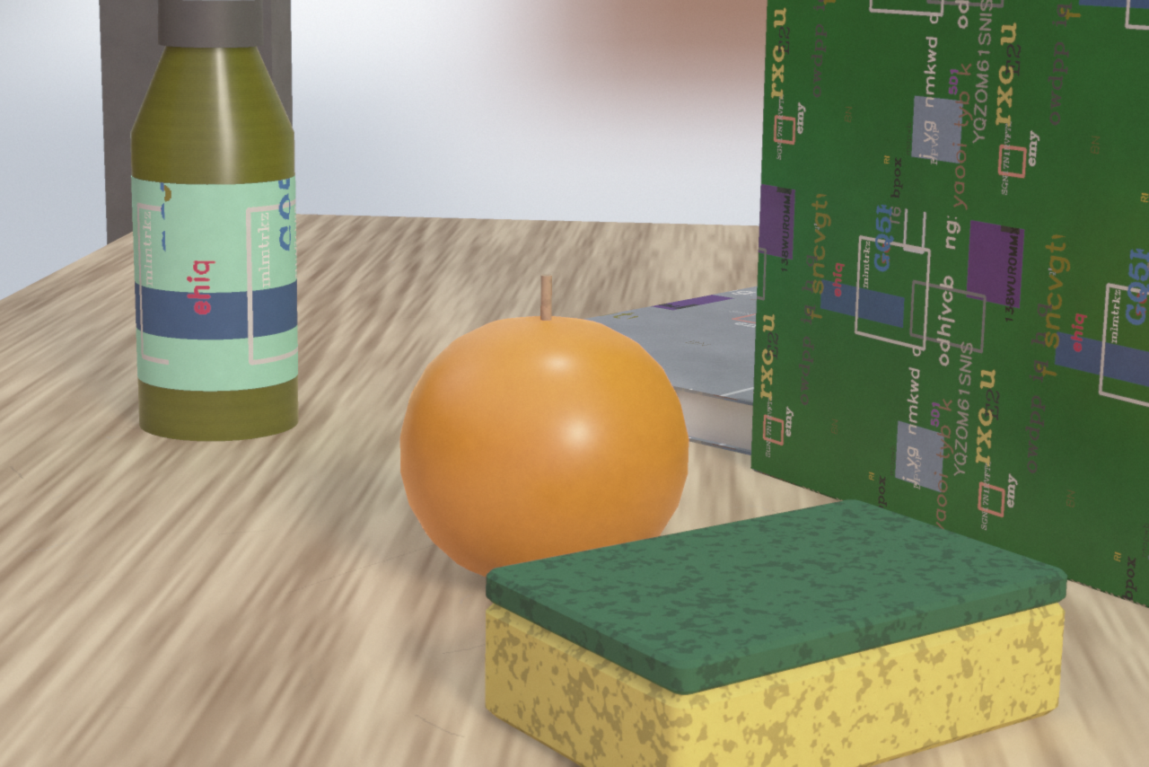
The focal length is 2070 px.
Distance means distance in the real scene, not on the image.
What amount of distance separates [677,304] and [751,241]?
26.5cm

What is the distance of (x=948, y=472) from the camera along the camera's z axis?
1.683 feet

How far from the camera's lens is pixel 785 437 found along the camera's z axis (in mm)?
564

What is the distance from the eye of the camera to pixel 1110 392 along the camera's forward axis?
0.467 metres

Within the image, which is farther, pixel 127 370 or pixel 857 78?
pixel 127 370

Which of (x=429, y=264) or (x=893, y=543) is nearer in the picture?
(x=893, y=543)

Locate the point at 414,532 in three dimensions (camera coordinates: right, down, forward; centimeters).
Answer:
(-4.0, 3.7, 51.5)

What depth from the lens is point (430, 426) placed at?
0.453 meters

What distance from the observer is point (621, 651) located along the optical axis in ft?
1.167

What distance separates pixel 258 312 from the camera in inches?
23.54

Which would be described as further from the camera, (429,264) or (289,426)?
(429,264)

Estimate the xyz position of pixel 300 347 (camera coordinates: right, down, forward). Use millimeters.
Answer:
(-97, -13, 735)

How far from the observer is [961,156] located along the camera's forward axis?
49.7 cm

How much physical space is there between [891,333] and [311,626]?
0.559ft

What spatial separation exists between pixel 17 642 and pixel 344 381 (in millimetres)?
258

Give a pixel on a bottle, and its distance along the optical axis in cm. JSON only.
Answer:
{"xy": [214, 232], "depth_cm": 58.8}

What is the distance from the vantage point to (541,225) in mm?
1036
